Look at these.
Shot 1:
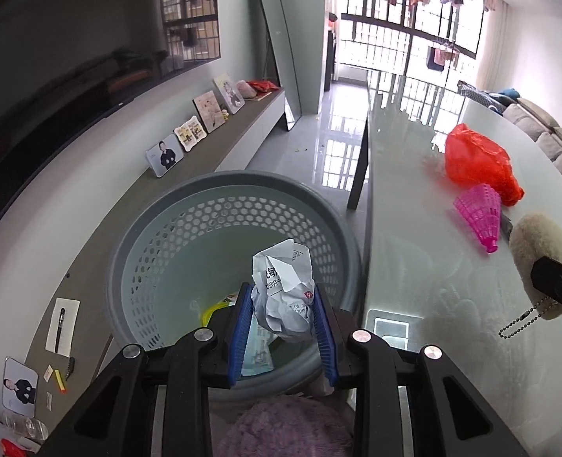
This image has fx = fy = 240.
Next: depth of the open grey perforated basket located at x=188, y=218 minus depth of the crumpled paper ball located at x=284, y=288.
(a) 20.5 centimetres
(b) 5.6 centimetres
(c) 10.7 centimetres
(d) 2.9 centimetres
(a)
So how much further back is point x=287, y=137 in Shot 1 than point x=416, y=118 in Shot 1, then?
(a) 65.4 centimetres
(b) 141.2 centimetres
(b)
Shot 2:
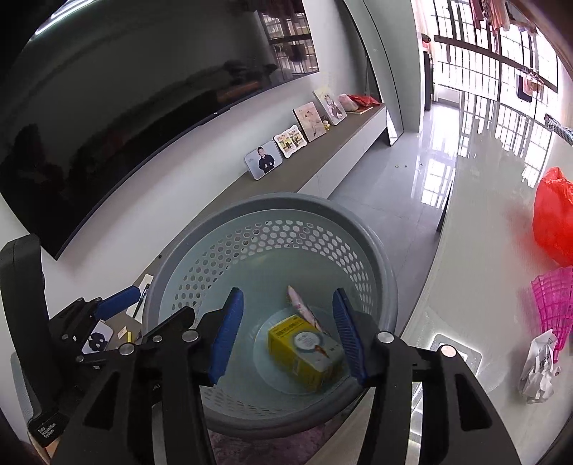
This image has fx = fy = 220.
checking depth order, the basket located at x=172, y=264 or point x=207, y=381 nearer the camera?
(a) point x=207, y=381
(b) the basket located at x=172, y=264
(a)
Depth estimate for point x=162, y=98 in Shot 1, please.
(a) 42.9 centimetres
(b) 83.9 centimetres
(b)
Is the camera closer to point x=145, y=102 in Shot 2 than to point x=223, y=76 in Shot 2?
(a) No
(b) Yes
(b)
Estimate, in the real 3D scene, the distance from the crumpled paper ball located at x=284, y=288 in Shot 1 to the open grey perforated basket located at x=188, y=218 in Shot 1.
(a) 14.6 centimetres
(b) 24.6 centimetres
(b)
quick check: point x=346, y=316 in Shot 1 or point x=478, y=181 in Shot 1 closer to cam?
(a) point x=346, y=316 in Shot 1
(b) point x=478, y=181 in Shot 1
(a)
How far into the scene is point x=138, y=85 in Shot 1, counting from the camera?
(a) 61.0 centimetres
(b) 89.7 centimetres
(a)
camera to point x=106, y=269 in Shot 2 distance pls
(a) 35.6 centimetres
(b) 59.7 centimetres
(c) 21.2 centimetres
(b)
